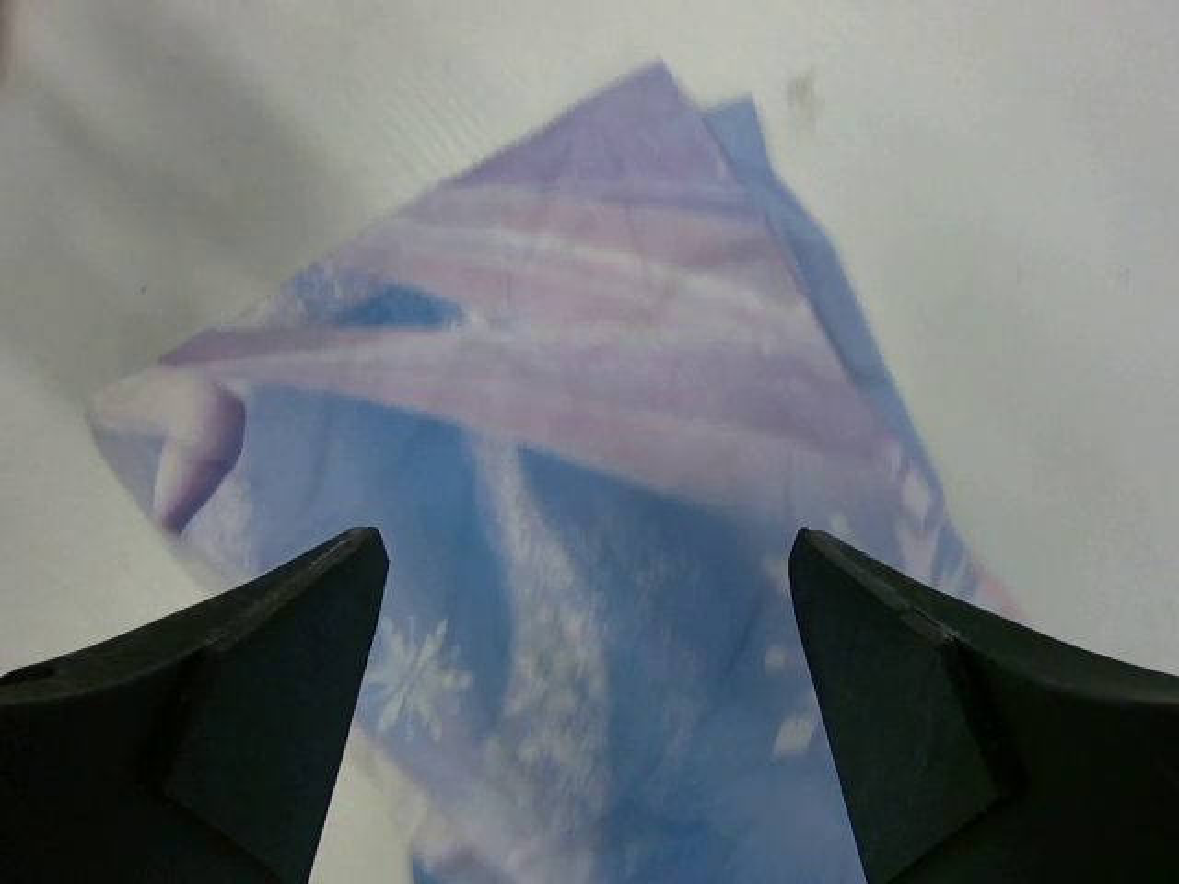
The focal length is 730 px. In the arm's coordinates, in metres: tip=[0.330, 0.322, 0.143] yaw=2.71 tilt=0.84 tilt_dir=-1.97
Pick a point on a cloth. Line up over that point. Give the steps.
Cloth: at (566, 376)
Where the gripper would land: (600, 486)
Error right in the picture: about -0.013 m
Error up in the picture: about 0.042 m
Picture right, in the arm's axes = (cos(yaw), sin(yaw)) = (cos(2.71), sin(2.71)) = (-0.908, 0.418)
Picture up, in the arm's axes = (-sin(yaw), cos(yaw)) = (-0.418, -0.908)
Move = error right * picture right + error up * picture up = -0.013 * (-0.908, 0.418) + 0.042 * (-0.418, -0.908) = (-0.006, -0.044) m
Target = tip + move = (0.330, 0.322) + (-0.006, -0.044) = (0.324, 0.278) m
Length of the move = sqrt((-0.006)^2 + (-0.044)^2) = 0.044 m
Lined up already (within 0.02 m)? 0.044 >= 0.02, so no
